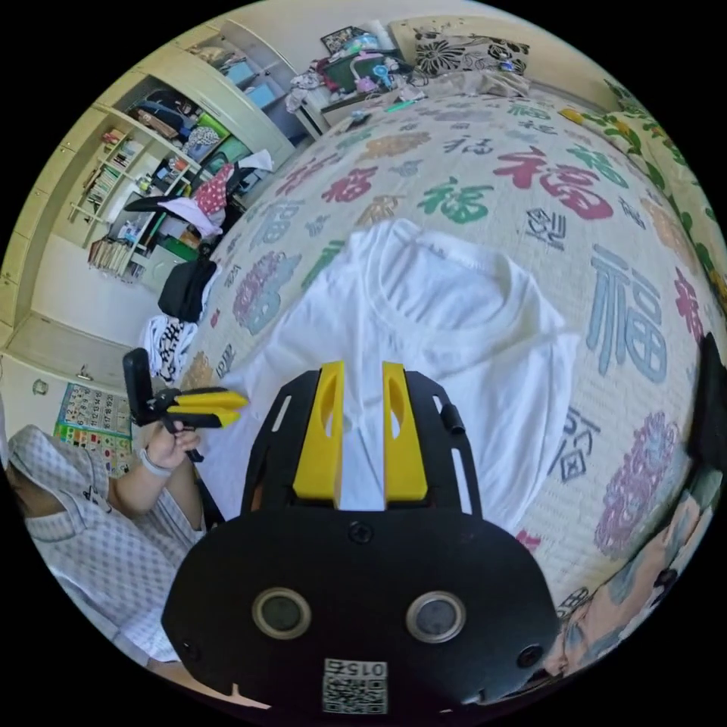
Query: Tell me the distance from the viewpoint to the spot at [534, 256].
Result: 173mm
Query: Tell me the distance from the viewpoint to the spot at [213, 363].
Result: 405mm
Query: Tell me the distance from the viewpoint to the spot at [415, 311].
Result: 220mm
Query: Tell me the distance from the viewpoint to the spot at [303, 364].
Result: 263mm
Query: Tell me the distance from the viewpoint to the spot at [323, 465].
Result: 66mm
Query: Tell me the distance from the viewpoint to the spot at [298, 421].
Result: 81mm
